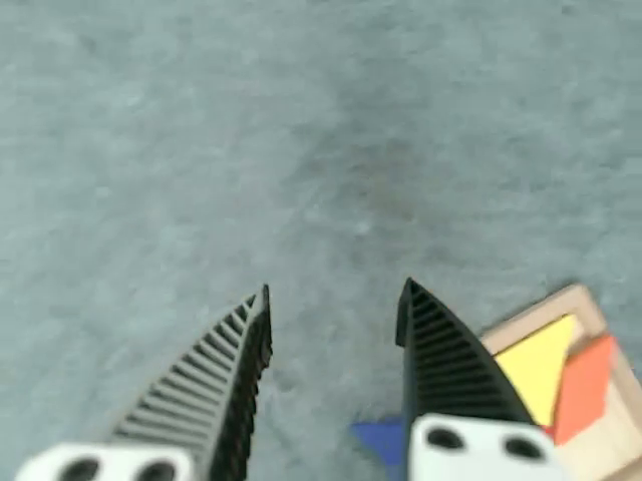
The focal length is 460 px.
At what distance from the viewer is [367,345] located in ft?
0.873

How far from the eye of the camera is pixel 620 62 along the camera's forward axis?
11.14 inches

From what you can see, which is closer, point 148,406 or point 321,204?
point 148,406

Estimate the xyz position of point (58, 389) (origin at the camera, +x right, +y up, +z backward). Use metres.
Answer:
(-0.154, -0.093, -0.279)

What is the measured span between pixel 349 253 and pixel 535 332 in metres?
0.113

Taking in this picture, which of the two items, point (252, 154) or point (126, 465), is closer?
point (126, 465)

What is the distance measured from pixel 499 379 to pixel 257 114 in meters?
0.222

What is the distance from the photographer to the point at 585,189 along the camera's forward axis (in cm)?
28.1

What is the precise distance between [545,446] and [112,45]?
292 mm

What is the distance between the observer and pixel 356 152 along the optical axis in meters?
0.278

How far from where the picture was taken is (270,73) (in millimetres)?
275

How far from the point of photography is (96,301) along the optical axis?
27.9 cm

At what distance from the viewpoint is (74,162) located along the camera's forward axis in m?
0.272

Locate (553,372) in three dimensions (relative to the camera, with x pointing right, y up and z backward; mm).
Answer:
(134, -75, -254)

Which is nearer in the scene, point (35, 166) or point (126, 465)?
point (126, 465)

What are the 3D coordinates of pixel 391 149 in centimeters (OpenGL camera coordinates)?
(4.9, 5.3, -27.8)

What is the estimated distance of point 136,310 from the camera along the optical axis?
276 millimetres

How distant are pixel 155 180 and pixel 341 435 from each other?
0.616ft

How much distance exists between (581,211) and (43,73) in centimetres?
33.4

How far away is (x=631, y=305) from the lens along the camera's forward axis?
285 mm
